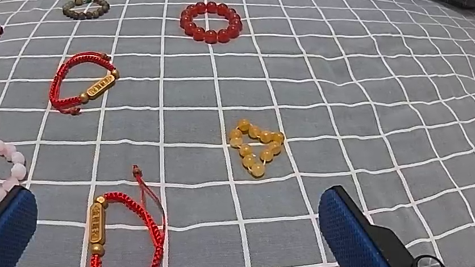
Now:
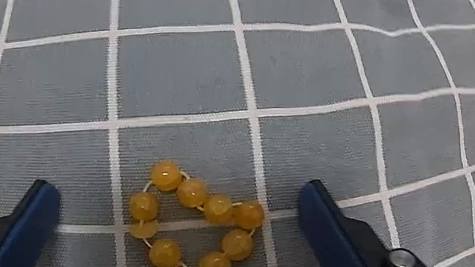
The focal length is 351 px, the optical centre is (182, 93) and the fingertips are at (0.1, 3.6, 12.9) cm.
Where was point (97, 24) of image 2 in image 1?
[207, 75]
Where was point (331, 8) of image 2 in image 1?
[308, 72]
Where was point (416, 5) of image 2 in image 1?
[353, 71]
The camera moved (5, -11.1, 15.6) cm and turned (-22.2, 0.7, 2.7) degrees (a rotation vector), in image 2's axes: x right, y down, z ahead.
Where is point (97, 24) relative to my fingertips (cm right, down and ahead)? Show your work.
Match in image 1: (207, 75)
Lens distortion: small
Corrected for the turn = (207, 75) rotated by (22.2, -0.7, -2.7) degrees = (201, -73)
Disparity in x = 201 - 97 = 104 px
Pixels from centre = 201 - 182 = 19 px
Depth = (focal length * move right - pixels from centre * move ahead) / disparity = (351 * 5 - 19 * 15.6) / 104 = (1755 - 296.4) / 104 = 1458.6 / 104 = 14.0 cm
Right of the camera ≈ -3.5 cm
Down from the camera ≈ -2.9 cm
Offset = (right, down, depth) - fingertips = (-3.5, -2.9, 14.0) - (0.1, 3.6, 12.9) = (-3.6, -6.5, 1.1) cm
Between the fingers? no
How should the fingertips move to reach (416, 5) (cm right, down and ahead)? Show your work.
Match in image 1: (353, 71)
Lens distortion: too large to triangulate
Estimated depth ≈ 14.4 cm
Right of the camera ≈ 11.8 cm
Down from the camera ≈ -4.5 cm
Offset = (right, down, depth) - fingertips = (11.8, -4.5, 14.4) - (0.1, 3.6, 12.9) = (11.7, -8.1, 1.5) cm
Between the fingers? no
